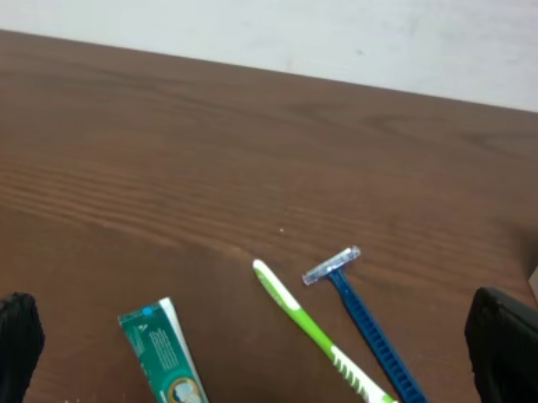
If a rail moved the gripper sideways until it reached the green toothpaste tube, would it carry the gripper right or left in the camera image?
(a) left
(b) right
(a) left
If a left-to-right scan line sweeps across the photo, does it pass the gripper before or after the green toothpaste tube?
(a) before
(b) after
(b) after
